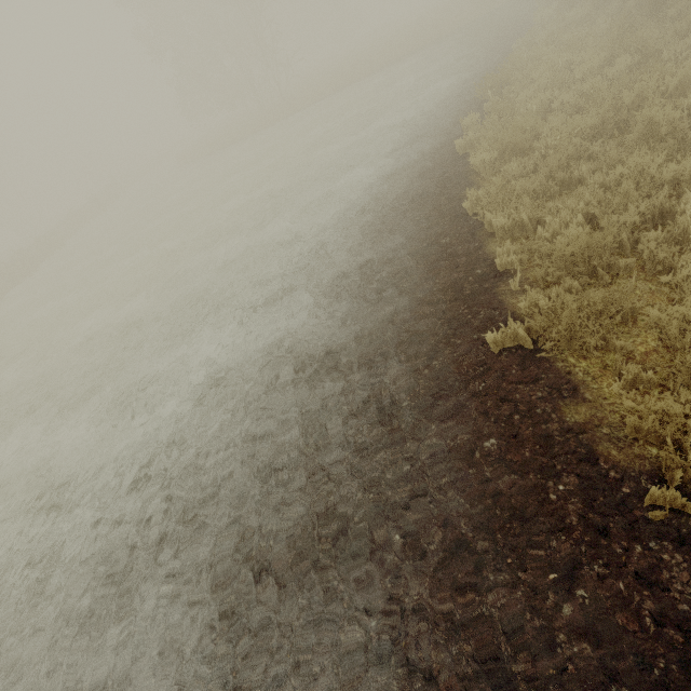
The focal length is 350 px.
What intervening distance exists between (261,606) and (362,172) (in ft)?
35.6

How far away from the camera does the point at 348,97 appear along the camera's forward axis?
21.9 metres

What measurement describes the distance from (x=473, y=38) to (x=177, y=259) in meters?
18.6

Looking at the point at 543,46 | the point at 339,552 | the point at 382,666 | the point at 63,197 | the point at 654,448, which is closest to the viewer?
the point at 382,666

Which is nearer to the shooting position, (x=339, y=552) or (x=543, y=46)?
(x=339, y=552)

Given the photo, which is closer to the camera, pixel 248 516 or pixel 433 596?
pixel 433 596

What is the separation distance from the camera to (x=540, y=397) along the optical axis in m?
3.45

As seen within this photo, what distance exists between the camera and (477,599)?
8.57 feet

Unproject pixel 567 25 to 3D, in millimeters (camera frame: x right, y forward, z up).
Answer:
(7054, 10984, 10178)

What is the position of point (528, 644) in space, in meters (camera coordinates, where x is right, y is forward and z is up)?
(1.24, 2.35, -2.03)

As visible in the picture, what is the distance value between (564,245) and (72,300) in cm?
1904

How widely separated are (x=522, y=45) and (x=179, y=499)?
15841 mm

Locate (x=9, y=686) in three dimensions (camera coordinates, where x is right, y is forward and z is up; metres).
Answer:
(-3.72, 3.82, -3.76)

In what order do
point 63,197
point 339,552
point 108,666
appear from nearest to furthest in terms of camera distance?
1. point 339,552
2. point 108,666
3. point 63,197

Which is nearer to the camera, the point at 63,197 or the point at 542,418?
the point at 542,418

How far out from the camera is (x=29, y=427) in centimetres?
827

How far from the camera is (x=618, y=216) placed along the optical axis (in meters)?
4.33

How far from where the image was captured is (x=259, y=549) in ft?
12.0

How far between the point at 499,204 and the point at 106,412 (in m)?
8.43

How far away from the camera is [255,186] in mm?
16141
